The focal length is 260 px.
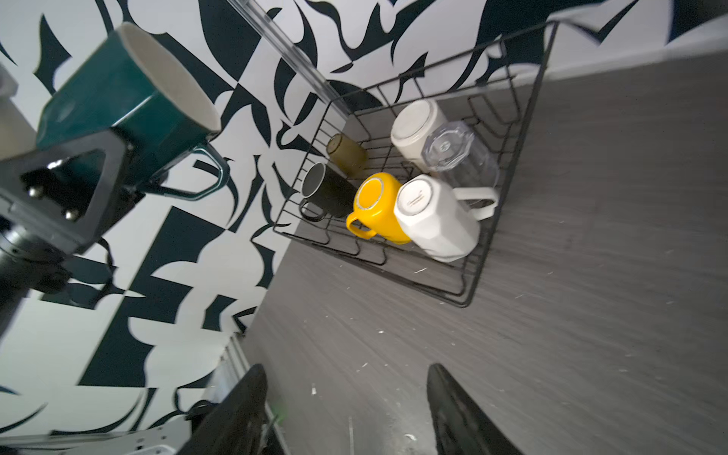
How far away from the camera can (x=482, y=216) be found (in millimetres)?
335

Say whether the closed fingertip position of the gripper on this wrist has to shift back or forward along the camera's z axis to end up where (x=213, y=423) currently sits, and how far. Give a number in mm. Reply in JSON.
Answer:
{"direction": "back", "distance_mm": 29}

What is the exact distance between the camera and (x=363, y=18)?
1.691 feet

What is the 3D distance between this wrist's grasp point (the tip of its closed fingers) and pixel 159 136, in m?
0.202

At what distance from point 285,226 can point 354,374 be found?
1.482 ft

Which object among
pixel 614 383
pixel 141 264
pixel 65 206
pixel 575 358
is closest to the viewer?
pixel 65 206

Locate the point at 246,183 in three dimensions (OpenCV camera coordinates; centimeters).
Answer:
(-27.5, -11.3, 67.4)

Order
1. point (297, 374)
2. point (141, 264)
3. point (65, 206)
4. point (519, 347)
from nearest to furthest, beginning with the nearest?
point (65, 206), point (519, 347), point (297, 374), point (141, 264)

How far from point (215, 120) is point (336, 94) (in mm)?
606

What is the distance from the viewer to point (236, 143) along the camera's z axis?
64.4cm

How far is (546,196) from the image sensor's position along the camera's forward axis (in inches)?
13.25

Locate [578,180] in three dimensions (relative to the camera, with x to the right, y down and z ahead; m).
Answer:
(0.287, -0.057, 0.320)

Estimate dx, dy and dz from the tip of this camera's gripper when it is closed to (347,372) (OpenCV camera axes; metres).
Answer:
(-0.005, 0.179, 0.344)

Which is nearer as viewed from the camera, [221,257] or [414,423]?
[414,423]

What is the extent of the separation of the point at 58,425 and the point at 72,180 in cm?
70.2

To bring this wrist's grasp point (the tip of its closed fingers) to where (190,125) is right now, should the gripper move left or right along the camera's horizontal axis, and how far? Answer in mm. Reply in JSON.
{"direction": "left", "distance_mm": 121}

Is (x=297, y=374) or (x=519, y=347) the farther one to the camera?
(x=297, y=374)

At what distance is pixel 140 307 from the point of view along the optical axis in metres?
0.589

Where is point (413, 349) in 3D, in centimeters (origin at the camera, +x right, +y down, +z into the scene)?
(9.4, 16.7, 37.8)

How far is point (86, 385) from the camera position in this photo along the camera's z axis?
561mm

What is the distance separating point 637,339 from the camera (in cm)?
24.0

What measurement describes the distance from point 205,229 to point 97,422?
0.473 metres

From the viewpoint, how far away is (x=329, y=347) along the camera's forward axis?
19.23 inches

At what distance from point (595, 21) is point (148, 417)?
44.96 inches

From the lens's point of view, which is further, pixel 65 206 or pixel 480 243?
pixel 480 243

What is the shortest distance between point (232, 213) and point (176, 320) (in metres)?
0.284

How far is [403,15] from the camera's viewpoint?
47.1 centimetres
